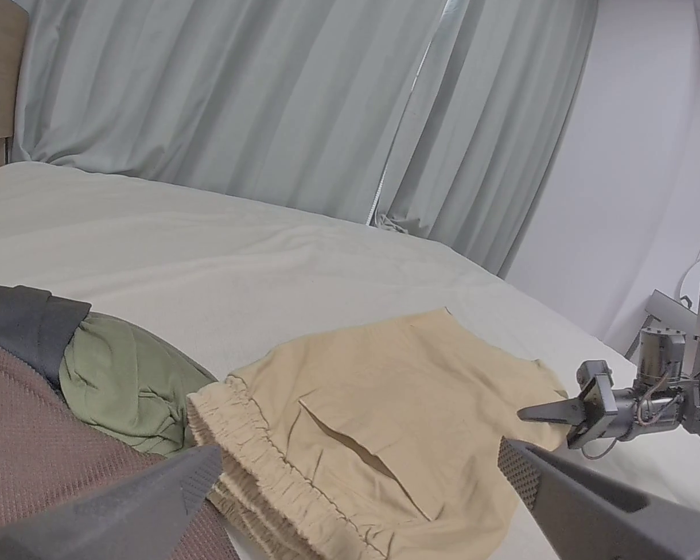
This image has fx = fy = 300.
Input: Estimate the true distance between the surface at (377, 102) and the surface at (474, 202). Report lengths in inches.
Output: 35.9 inches
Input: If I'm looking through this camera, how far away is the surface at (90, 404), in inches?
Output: 5.2 inches
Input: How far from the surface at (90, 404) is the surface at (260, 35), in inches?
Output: 45.0 inches
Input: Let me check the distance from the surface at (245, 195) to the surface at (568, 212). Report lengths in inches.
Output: 80.3 inches
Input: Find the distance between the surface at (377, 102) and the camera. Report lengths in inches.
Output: 45.1 inches
